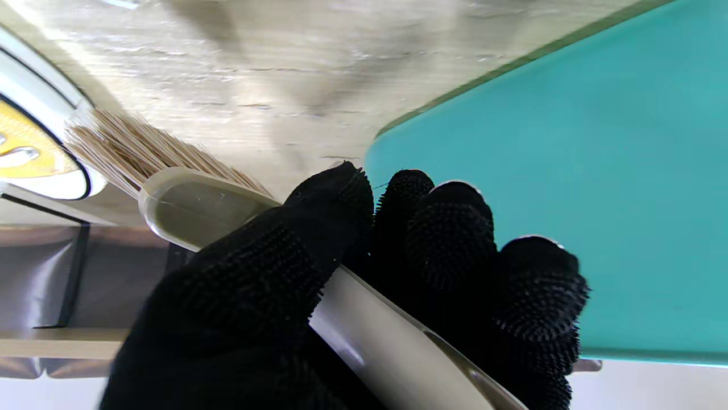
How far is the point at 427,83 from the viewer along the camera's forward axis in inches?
7.22

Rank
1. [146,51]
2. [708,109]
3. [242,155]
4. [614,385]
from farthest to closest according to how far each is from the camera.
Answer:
[614,385] → [242,155] → [146,51] → [708,109]

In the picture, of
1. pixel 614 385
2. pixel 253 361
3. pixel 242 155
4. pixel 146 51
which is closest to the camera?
pixel 253 361

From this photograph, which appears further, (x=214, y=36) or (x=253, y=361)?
(x=214, y=36)

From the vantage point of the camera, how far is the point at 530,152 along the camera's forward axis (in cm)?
15.4

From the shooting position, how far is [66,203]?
386 millimetres

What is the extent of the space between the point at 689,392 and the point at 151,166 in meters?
0.66

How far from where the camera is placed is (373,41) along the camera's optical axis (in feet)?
0.51

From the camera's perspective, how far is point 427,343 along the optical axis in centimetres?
8.5

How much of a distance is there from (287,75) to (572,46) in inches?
5.75

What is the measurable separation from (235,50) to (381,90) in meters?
0.08

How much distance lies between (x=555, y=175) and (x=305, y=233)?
0.13 metres

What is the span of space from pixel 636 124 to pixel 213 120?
9.33 inches

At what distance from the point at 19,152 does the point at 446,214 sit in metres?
0.23

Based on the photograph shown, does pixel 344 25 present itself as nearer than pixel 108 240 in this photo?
Yes

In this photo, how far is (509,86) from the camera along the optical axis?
16.6 cm

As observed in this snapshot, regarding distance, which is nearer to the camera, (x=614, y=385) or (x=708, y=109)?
(x=708, y=109)

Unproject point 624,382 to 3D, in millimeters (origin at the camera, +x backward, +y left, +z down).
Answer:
(-417, -367, 225)

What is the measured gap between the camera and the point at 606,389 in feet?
1.36

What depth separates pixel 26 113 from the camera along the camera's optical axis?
0.494 feet

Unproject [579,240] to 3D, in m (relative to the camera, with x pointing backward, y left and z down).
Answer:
(-0.134, -0.097, 0.010)

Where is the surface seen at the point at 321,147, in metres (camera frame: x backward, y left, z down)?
(-0.257, 0.028, -0.058)

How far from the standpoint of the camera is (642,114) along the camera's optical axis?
0.12 meters
